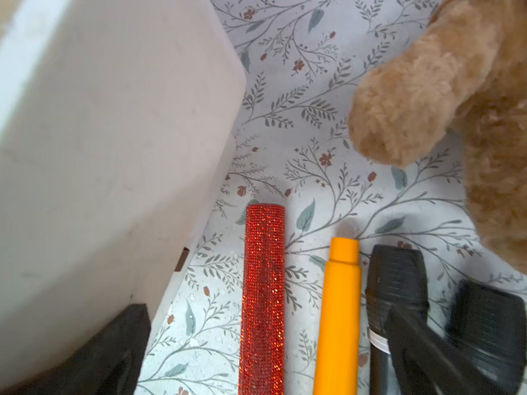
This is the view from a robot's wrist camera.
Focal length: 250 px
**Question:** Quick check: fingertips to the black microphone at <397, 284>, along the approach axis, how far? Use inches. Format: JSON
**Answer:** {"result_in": 3}

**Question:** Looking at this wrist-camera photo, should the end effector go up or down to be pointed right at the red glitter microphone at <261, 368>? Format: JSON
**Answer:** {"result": "down"}

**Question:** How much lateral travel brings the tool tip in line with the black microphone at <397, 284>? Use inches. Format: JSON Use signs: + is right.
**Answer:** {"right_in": 4}

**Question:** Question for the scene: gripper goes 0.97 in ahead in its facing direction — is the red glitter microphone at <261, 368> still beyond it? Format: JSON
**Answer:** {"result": true}

